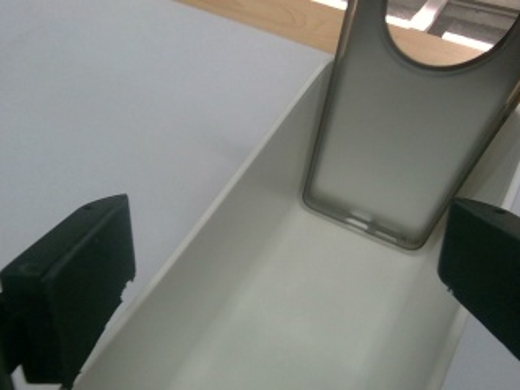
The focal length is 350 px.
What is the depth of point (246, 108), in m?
0.299
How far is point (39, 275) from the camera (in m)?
0.060
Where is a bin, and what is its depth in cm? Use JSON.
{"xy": [251, 268], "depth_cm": 21.7}
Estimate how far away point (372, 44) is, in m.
0.168
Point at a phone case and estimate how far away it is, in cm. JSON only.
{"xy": [405, 138], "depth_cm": 18.6}
